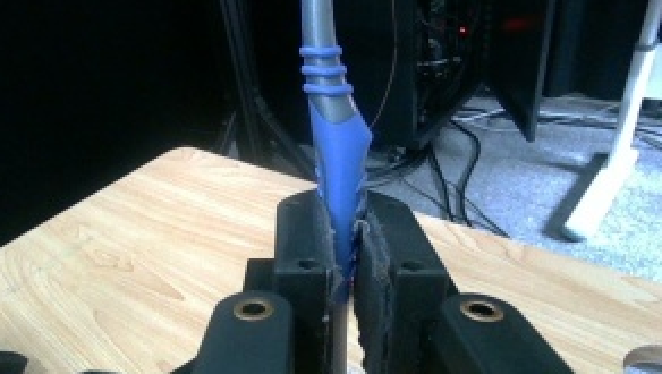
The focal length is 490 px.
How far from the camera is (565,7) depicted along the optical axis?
1839mm

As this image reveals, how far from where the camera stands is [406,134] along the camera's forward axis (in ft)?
5.52

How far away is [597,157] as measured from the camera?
1.65 m

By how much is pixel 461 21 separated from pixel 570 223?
33.99 inches

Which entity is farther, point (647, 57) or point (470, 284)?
point (647, 57)

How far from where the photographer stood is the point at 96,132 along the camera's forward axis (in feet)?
3.53

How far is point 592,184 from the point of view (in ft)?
4.81

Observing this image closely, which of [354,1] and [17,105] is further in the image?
[354,1]

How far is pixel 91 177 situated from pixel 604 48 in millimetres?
1765

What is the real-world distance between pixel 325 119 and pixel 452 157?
66.58 inches

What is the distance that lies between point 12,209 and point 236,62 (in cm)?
71.4

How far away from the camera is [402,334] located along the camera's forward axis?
0.256ft

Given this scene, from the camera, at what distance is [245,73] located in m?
1.43

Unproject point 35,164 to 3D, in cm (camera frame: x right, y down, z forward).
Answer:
(-61.1, -4.8, 96.6)

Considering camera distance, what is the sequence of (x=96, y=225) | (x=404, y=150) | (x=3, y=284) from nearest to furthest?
(x=3, y=284)
(x=96, y=225)
(x=404, y=150)

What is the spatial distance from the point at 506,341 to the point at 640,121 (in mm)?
2042

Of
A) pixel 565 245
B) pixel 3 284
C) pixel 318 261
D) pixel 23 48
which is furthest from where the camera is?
pixel 565 245

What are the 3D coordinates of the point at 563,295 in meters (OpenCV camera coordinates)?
(0.165, 0.078, 0.362)

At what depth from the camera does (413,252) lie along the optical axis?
0.270 ft

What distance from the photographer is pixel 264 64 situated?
1545mm

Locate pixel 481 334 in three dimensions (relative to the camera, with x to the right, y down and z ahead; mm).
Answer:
(20, 20, 67)

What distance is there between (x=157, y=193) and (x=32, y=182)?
0.60 m

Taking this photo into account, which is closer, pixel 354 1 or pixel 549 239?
pixel 549 239
